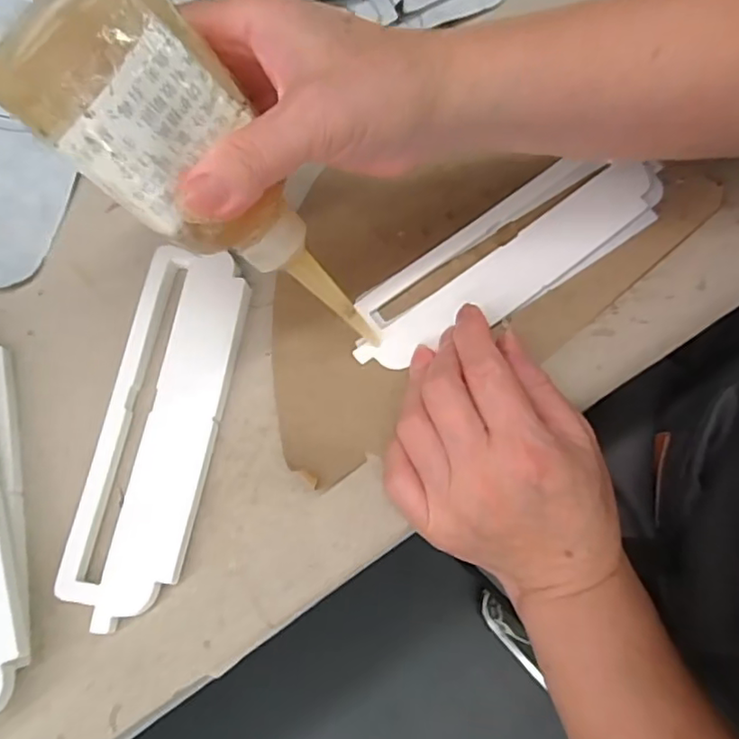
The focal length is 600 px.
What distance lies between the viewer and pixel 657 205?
1.066 feet

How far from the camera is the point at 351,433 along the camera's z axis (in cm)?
29.1

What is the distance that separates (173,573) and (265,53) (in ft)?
0.707

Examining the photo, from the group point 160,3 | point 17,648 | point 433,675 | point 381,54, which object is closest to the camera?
point 160,3

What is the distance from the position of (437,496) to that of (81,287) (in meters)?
0.216

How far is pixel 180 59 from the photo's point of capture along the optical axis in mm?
199

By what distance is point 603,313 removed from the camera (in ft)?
1.011

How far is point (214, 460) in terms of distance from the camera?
287 mm

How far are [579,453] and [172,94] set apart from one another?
0.212 metres

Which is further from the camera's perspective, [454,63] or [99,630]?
[99,630]

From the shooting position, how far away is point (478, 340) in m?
0.267

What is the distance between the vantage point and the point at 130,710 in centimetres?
25.4

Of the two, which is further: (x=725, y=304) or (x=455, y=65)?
(x=725, y=304)

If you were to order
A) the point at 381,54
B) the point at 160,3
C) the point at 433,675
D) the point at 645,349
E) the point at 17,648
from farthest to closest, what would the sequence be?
the point at 433,675 → the point at 645,349 → the point at 17,648 → the point at 381,54 → the point at 160,3

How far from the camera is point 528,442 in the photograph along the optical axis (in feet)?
0.819

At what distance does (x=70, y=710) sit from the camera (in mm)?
253

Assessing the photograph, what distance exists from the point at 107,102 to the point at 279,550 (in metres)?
0.189

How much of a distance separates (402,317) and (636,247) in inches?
5.18

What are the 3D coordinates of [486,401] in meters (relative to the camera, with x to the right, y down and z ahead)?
(0.049, 0.014, 0.255)

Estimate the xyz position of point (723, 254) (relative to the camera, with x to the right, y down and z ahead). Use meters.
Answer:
(0.186, -0.060, 0.316)

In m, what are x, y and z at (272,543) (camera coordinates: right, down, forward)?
(-0.044, 0.079, 0.271)

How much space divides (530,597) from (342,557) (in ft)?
0.302

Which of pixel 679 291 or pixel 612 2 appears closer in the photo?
pixel 612 2
